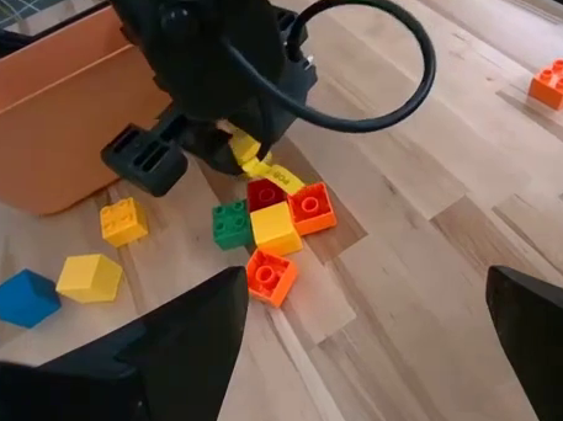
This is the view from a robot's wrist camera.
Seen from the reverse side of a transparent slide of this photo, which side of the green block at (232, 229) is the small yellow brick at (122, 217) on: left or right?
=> right
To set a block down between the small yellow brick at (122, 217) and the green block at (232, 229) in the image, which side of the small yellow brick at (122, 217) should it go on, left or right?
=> right
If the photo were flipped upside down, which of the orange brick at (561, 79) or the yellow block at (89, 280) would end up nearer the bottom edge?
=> the orange brick
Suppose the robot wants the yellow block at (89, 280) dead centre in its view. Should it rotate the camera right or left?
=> left
